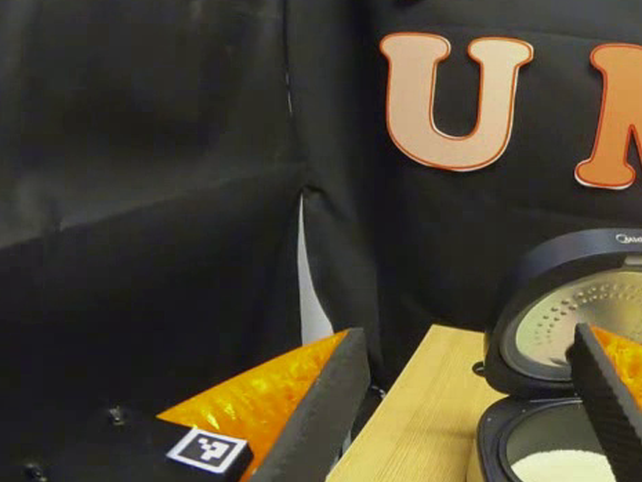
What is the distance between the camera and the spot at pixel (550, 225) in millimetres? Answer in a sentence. The spot at pixel (550, 225) is at a depth of 808 mm.
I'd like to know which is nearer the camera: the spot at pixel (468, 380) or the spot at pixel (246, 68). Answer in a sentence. When the spot at pixel (468, 380) and the spot at pixel (246, 68) are compared by distance to the camera, the closer is the spot at pixel (468, 380).
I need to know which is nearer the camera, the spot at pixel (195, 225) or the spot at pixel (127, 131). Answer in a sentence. Of the two, the spot at pixel (195, 225) and the spot at pixel (127, 131), the one nearest the camera is the spot at pixel (127, 131).
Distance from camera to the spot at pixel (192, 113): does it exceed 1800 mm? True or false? false
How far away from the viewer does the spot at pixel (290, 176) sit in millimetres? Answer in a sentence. The image puts the spot at pixel (290, 176) at a depth of 1036 mm.
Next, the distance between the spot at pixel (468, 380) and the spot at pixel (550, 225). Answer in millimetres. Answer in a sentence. The vector from the spot at pixel (468, 380) to the spot at pixel (550, 225) has a length of 391 mm.
